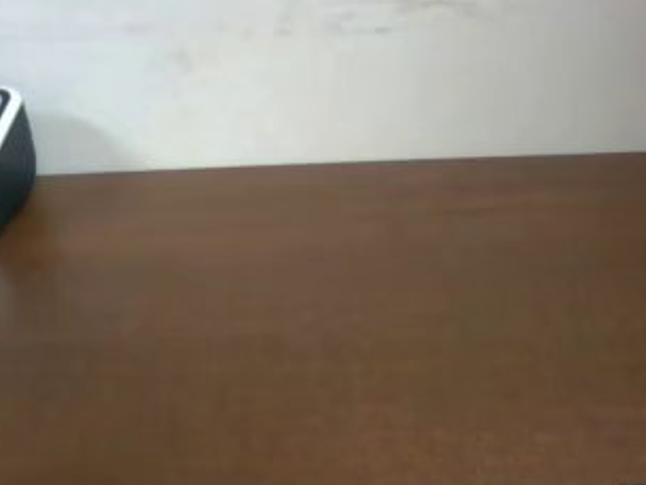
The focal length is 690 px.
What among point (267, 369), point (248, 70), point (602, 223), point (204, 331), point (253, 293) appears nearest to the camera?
point (267, 369)

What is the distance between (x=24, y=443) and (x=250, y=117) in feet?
1.172

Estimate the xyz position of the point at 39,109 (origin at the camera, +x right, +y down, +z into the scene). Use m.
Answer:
(-0.249, -0.117, 0.587)

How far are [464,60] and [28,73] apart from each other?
0.368 metres

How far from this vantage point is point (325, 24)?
566mm

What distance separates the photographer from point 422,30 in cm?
57.2

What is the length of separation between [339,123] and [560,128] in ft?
0.631

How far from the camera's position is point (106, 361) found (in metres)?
0.380

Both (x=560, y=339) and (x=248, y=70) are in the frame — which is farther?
(x=248, y=70)

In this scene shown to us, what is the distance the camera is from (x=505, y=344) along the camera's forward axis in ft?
1.292

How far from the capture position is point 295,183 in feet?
1.935

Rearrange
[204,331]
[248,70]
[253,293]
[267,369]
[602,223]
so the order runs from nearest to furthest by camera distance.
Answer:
[267,369] < [204,331] < [253,293] < [602,223] < [248,70]

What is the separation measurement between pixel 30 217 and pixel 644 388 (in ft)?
1.484

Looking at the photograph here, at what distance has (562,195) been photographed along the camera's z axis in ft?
1.835

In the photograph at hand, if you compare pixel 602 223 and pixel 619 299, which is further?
pixel 602 223

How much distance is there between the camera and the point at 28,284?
452mm

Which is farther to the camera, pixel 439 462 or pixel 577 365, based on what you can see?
pixel 577 365

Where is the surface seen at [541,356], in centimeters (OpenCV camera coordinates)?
(11.8, 6.3, 38.4)

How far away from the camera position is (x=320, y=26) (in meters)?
0.566

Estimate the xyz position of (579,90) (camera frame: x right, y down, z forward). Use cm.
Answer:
(21.5, -12.9, 60.4)

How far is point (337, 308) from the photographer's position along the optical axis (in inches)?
16.80

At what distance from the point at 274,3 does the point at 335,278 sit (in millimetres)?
241

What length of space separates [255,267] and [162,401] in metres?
0.140
